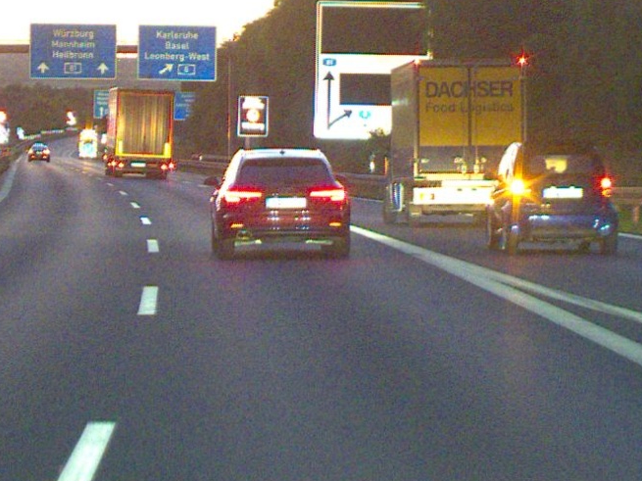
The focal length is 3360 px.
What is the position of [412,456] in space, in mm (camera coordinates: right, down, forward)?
(446, 1049, 16493)

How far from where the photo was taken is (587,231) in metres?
44.4

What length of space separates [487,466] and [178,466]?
4.75 ft

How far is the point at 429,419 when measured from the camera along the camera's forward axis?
731 inches

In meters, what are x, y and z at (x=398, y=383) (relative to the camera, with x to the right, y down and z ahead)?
(0.49, 0.90, 21.29)

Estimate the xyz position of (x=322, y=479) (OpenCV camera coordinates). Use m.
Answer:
(0.01, 1.08, 15.28)

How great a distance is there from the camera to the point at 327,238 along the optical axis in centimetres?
4300

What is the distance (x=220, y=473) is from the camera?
15.6 metres

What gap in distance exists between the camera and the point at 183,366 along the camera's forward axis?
22958mm

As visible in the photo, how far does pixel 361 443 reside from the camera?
56.6 ft

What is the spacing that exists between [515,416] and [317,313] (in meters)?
11.7

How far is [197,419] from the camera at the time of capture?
1852cm

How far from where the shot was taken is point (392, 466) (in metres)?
15.9

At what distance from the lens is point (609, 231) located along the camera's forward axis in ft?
146

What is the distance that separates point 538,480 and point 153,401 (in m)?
5.14
